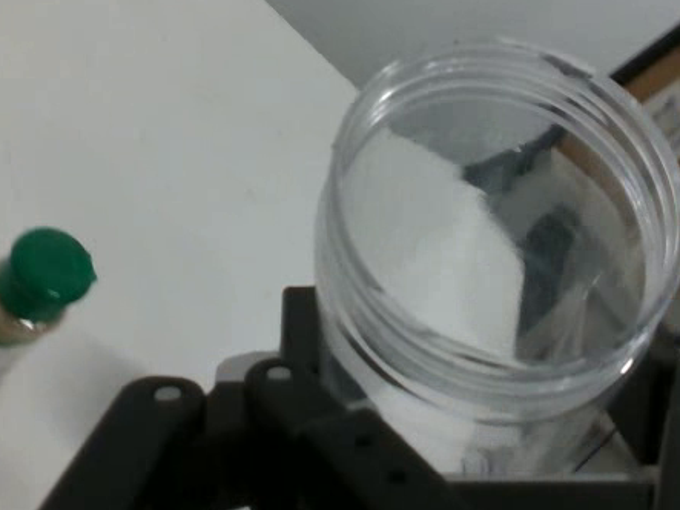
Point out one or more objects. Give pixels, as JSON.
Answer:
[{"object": "clear jar", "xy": [505, 257]}]

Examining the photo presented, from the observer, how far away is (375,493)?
105 millimetres

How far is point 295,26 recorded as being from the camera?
45.45 inches

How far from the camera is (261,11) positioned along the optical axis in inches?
31.03

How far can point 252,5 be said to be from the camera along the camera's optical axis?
78.5 cm

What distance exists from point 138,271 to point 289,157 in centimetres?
19.7

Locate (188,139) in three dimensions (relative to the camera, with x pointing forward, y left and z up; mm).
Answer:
(637, 105, 80)

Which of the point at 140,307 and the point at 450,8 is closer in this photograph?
the point at 140,307

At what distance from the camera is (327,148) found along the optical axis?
74.8 centimetres

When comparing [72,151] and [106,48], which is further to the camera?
[106,48]

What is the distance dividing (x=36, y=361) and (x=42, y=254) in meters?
0.110

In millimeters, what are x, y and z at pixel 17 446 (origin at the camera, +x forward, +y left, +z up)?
(442, 153, -91)

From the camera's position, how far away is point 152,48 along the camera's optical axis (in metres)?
0.663

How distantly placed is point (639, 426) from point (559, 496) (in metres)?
0.053

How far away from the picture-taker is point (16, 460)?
1.436 feet

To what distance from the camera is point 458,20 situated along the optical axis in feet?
3.613

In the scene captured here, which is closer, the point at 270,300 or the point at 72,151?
the point at 72,151

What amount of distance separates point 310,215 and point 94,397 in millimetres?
249
